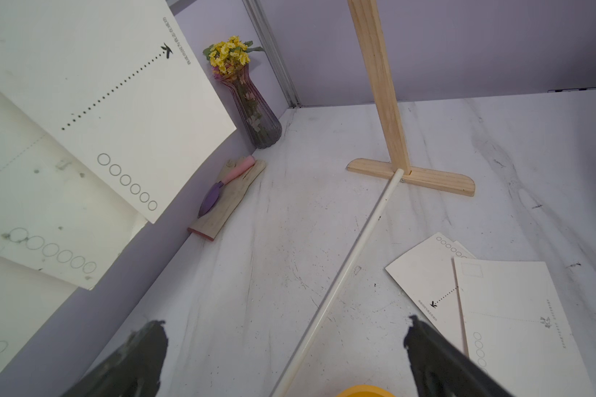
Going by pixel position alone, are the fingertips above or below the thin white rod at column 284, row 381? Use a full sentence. In the image, the fingertips are above the thin white rod at column 284, row 381.
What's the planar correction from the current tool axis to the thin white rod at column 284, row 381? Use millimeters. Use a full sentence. In the gripper frame, pointing the fingers straight at the thin white rod at column 284, row 381 calls for a shift of 7 millimeters to the left and 267 millimeters down.
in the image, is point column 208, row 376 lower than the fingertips Yes.
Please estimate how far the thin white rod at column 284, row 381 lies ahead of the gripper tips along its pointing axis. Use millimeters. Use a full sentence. Counting only the direction the gripper points, the thin white rod at column 284, row 381 is ahead of the jaw tips by 124 millimeters.
